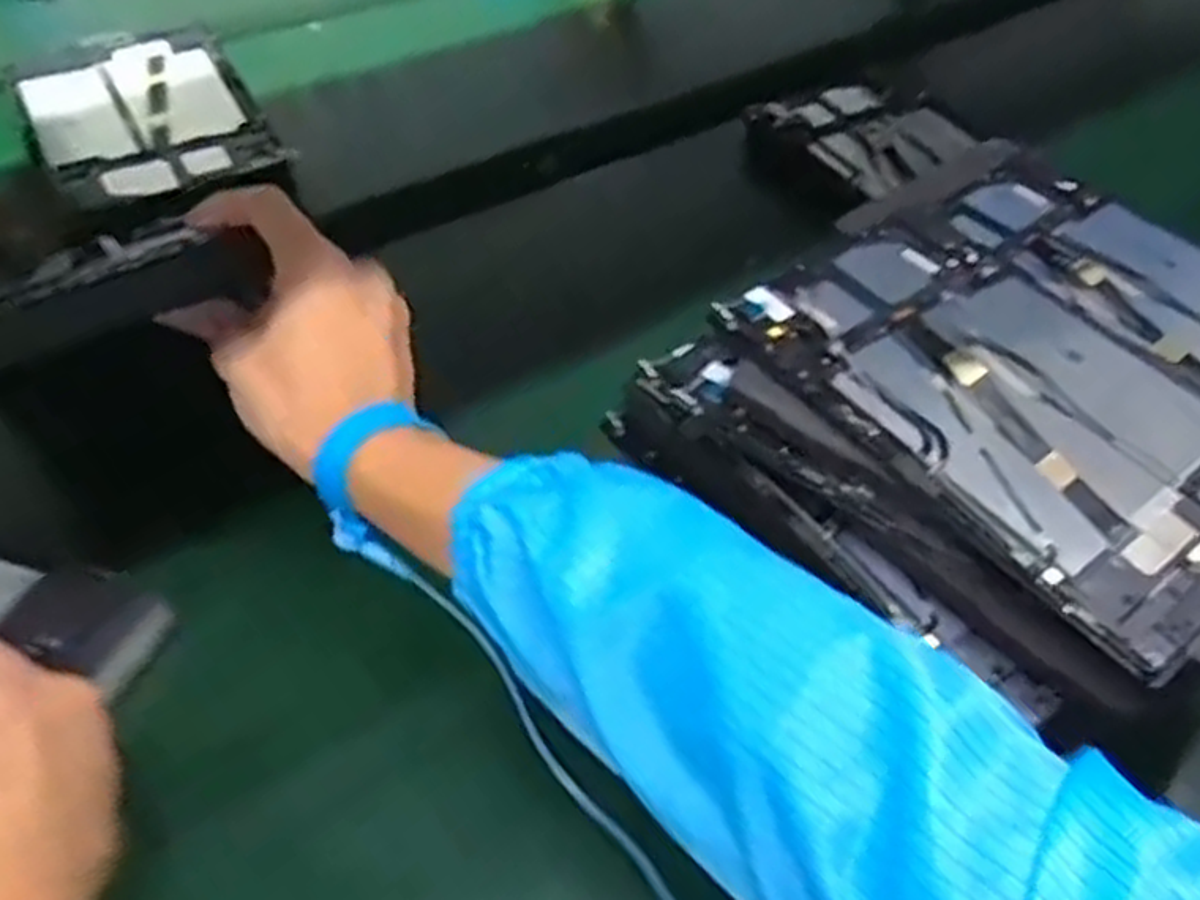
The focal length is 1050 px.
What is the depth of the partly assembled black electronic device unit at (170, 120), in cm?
78.3
